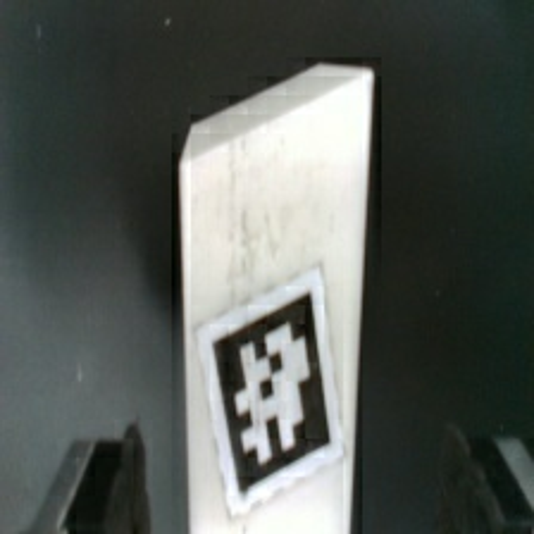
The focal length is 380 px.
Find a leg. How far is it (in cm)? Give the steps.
Location: (275, 239)
Endpoints: (183, 295), (360, 304)
Apparent span = sqrt((360 - 183)**2 + (304 - 295)**2) = 177 px
Real span ~ 3.4 cm
Distance from the camera = focal length * real span / apparent span = 380 * 3.4 / 177 = 7.3 cm
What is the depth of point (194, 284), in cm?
6.9
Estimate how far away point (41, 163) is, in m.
0.09
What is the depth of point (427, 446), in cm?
12.5
